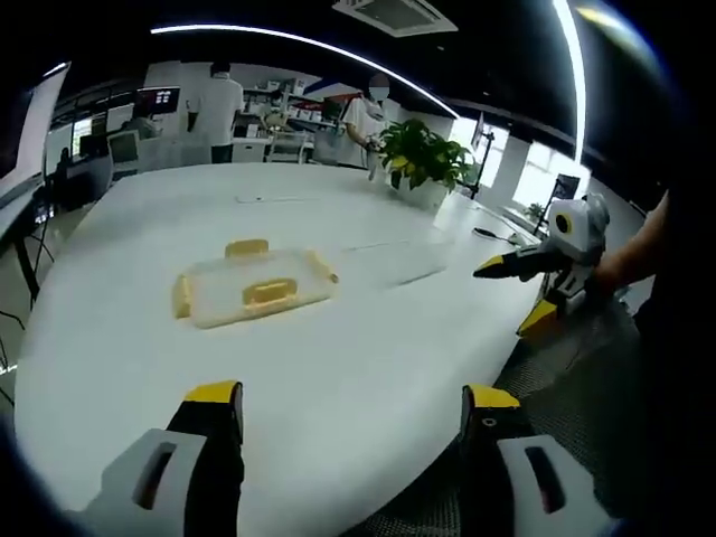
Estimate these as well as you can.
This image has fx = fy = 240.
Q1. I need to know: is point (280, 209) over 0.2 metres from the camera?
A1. Yes

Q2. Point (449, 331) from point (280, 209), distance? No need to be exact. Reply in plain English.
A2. Estimated: 0.44 metres.

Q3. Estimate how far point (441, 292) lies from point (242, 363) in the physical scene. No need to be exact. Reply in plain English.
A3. Roughly 0.31 metres in a straight line.

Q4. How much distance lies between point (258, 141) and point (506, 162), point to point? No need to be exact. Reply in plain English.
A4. Approximately 5.26 metres.

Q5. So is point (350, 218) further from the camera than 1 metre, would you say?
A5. No

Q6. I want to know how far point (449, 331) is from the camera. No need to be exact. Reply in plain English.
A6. Estimated at 0.29 metres.

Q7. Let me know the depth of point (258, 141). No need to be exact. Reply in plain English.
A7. Looks like 2.80 metres.

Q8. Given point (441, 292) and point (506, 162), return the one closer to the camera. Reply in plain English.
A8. Point (441, 292) is the nearer one.

